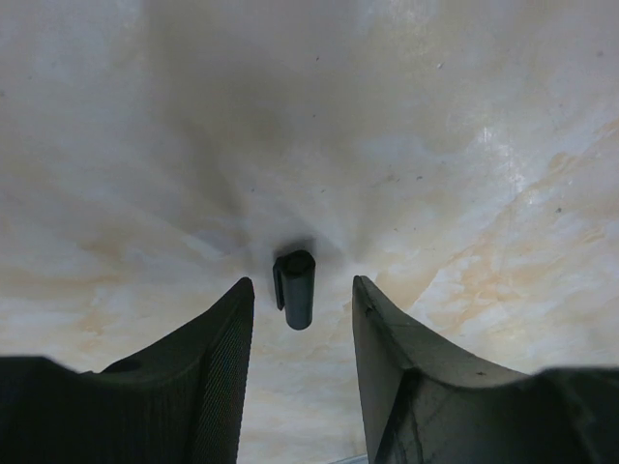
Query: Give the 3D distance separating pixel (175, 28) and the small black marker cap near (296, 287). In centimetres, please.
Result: Around 8.9 cm.
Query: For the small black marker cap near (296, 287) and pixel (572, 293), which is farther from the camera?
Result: Pixel (572, 293).
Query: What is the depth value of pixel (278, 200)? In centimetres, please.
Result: Around 12.6 cm.
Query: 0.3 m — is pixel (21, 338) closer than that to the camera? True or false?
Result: True.
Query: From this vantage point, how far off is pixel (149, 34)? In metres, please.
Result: Around 0.084 m.
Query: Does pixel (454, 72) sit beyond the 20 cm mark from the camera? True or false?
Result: False.
